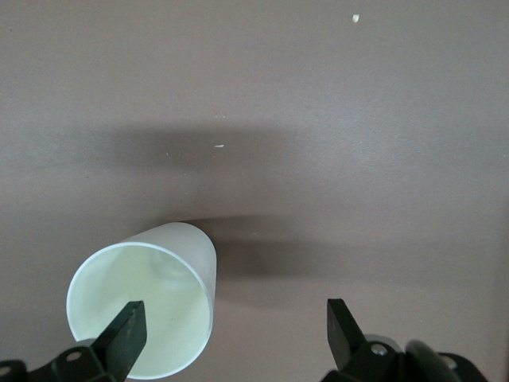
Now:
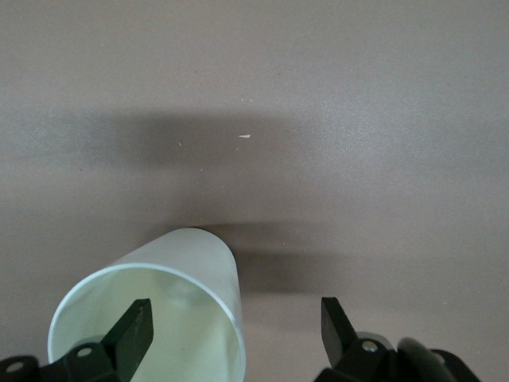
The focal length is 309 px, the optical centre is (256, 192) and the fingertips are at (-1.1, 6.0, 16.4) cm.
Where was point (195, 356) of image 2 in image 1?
[181, 322]
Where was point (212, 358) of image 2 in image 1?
[194, 323]
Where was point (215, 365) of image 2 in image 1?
[196, 328]
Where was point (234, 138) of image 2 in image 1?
[210, 147]
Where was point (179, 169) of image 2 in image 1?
[167, 174]
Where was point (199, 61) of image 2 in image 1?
[181, 87]
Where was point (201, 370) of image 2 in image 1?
[185, 330]
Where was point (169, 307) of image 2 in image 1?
[159, 285]
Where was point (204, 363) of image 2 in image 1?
[188, 327]
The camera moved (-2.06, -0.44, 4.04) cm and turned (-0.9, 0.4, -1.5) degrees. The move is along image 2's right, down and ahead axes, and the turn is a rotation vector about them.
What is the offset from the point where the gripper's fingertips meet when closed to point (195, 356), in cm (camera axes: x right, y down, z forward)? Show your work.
In image 1: (181, 322)
Lens distortion: small
Corrected for the turn = (181, 322) rotated by (0.9, -0.4, 1.5) degrees = (176, 315)
Disparity in y = 315 - 356 = -41 px
Pixels from centre = 315 - 192 = 123 px
Depth = (focal length * move down - pixels from centre * move ahead) / disparity = (309 * (-0.44) - 123 * 4.04) / (-41) = (-135.96 - 496.92) / (-41) = -632.88 / (-41) = 15.4 cm
Right of the camera = (x - centre x) * depth / focal length = (195 - 256) * 15.4 / 309 = -3.0 cm
Down from the camera = (y - centre y) * depth / focal length = (356 - 192) * 15.4 / 309 = 8.2 cm
Offset = (right, down, depth) - fingertips = (-3.0, 8.2, 15.4) - (-1.1, 6.0, 16.4) = (-1.9, 2.2, -1.0) cm
Would the fingertips close on that exact spot? no
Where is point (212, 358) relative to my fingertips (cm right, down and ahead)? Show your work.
In image 1: (194, 323)
Lens distortion: small
Corrected for the turn = (194, 323) rotated by (0.9, -0.4, 1.5) degrees = (189, 316)
Disparity in y = 316 - 358 = -42 px
Pixels from centre = 316 - 192 = 124 px
Depth = (focal length * move down - pixels from centre * move ahead) / disparity = (309 * (-0.44) - 124 * 4.04) / (-42) = (-135.96 - 500.96) / (-42) = -636.92 / (-42) = 15.2 cm
Right of the camera = (x - centre x) * depth / focal length = (212 - 256) * 15.2 / 309 = -2.2 cm
Down from the camera = (y - centre y) * depth / focal length = (358 - 192) * 15.2 / 309 = 8.2 cm
Offset = (right, down, depth) - fingertips = (-2.2, 8.2, 15.2) - (-1.1, 6.0, 16.4) = (-1.1, 2.2, -1.2) cm
Would the fingertips close on that exact spot? no
